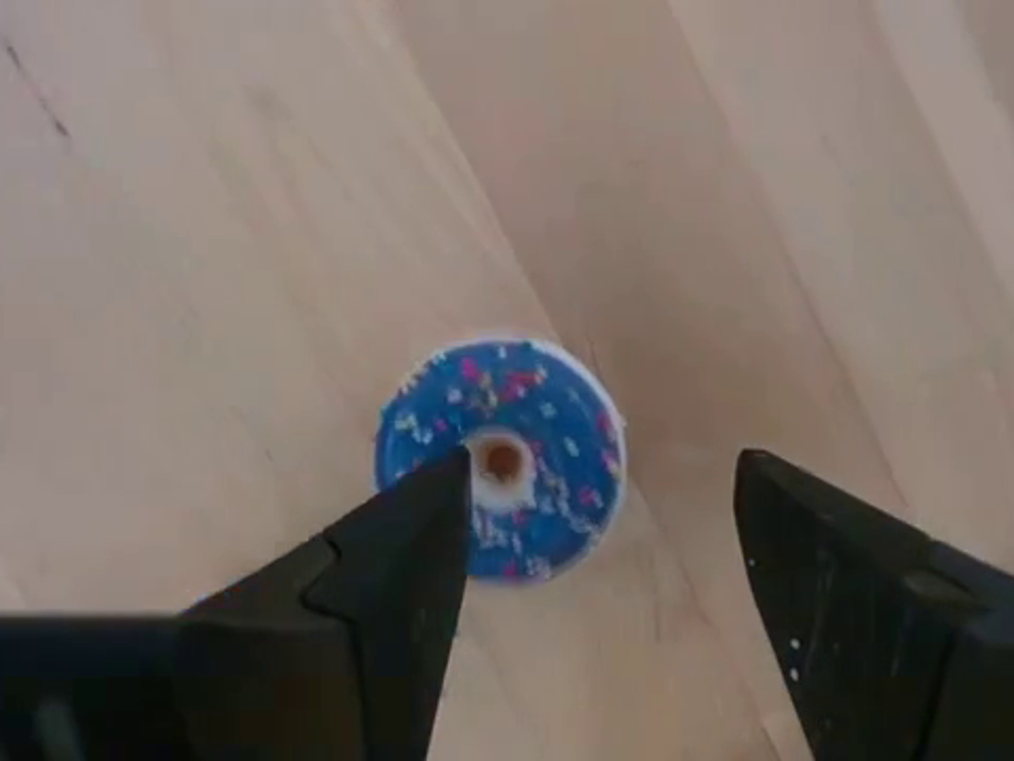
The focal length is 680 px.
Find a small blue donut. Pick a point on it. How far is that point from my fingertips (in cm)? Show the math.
Where the fingertips would meet: pixel (608, 496), depth ≈ 10.9 cm
Small blue donut: pixel (505, 398), depth ≈ 12.3 cm
Forward = object depth − fingertip depth = 12.3 − 10.9 = 1.4 cm
Right of the fingertips ≈ -1.7 cm
Down from the fingertips ≈ -1.5 cm
Straight-line distance = √(forward² + right² + down²) = √(1.4² + (-1.7)² + (-1.5)²) = 2.7 cm
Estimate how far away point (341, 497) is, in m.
0.146
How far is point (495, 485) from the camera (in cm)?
12.7
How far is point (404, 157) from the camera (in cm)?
13.6
